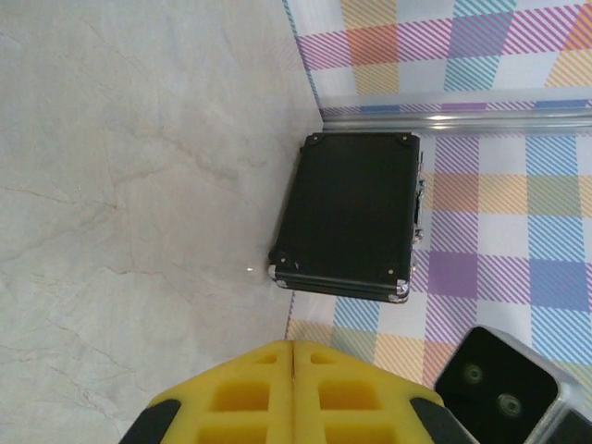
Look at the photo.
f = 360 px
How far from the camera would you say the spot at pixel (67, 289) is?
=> 24.2 centimeters.
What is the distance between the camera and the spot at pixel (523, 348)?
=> 15.6 centimeters.
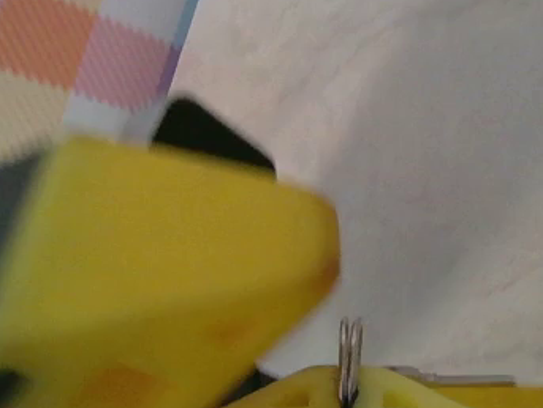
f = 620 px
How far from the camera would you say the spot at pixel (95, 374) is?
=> 6.6 centimeters.
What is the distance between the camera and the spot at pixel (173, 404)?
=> 7.5 centimeters.
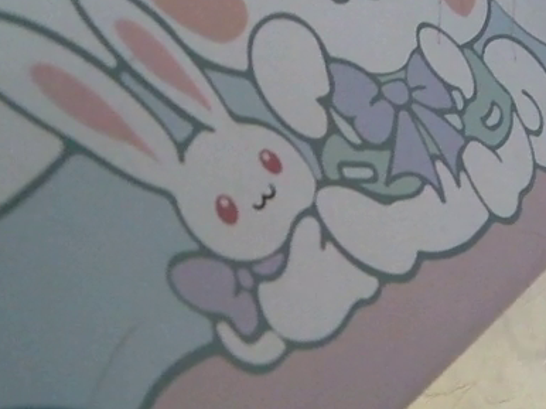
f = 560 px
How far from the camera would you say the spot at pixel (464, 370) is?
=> 21.0 centimeters.
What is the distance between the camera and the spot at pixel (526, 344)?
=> 24.6 centimeters.
